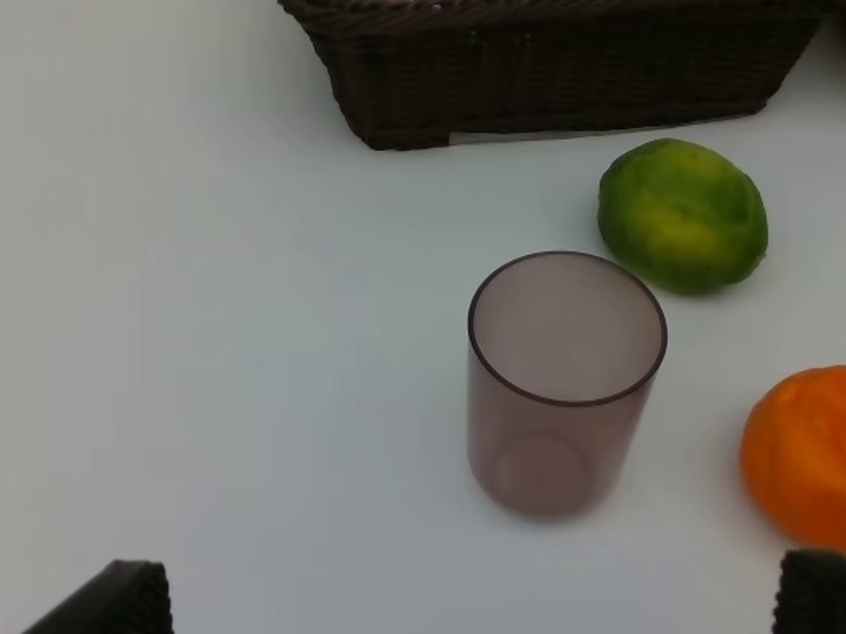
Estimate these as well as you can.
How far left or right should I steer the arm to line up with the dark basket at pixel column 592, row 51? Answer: Right 69 mm.
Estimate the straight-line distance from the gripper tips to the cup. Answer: 242 mm.
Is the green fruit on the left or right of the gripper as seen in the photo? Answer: Right.
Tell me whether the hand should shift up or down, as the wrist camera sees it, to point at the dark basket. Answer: Up.
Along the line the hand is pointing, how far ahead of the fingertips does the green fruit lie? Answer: 317 mm.
